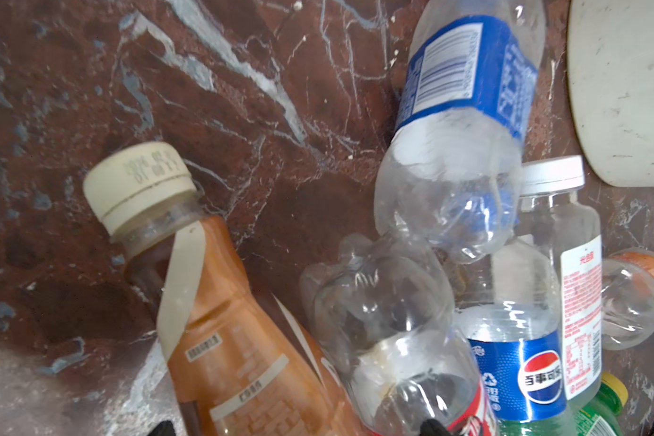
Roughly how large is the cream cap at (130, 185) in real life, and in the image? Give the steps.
Actual size ≈ 3.0 cm
Edges: (91, 207), (180, 158)
Size in the image = √((180 - 91)² + (207 - 158)²) = 102 px
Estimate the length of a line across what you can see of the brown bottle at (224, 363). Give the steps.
Actual size ≈ 4.5 cm
Edges: (175, 389), (298, 325)
Size in the image = √((298 - 175)² + (389 - 325)²) = 139 px
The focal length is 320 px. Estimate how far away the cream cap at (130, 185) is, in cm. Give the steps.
Depth = focal length · actual size / size in the image = 320 · 3.0 / 102 = 9.4 cm
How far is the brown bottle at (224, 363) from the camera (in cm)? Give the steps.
Depth = focal length · actual size / size in the image = 320 · 4.5 / 139 = 10.4 cm
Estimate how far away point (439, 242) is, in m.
0.135
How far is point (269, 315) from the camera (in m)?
0.109
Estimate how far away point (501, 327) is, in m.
0.164
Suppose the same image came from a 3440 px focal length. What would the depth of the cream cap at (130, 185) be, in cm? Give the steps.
Depth = focal length · actual size / size in the image = 3440 · 3.0 / 102 = 101.2 cm
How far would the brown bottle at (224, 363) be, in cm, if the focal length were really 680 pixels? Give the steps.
Depth = focal length · actual size / size in the image = 680 · 4.5 / 139 = 22.0 cm
